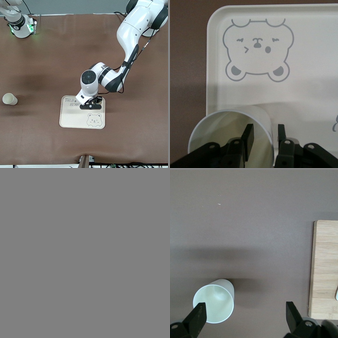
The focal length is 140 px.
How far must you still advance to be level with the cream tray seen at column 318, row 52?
35 millimeters
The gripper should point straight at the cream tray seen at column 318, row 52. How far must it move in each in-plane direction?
73 millimeters right; 106 millimeters up
